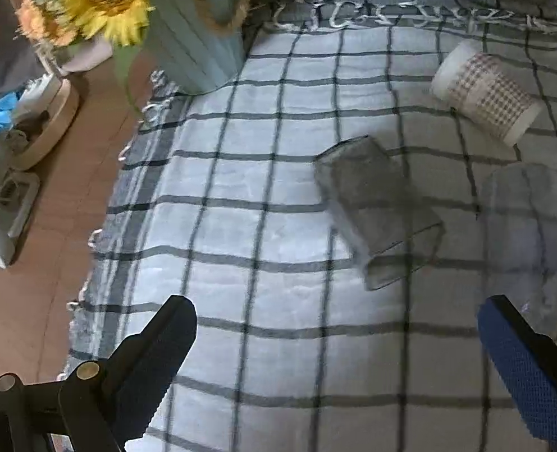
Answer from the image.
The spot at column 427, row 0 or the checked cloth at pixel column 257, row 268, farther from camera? The spot at column 427, row 0
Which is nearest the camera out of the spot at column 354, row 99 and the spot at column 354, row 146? The spot at column 354, row 146
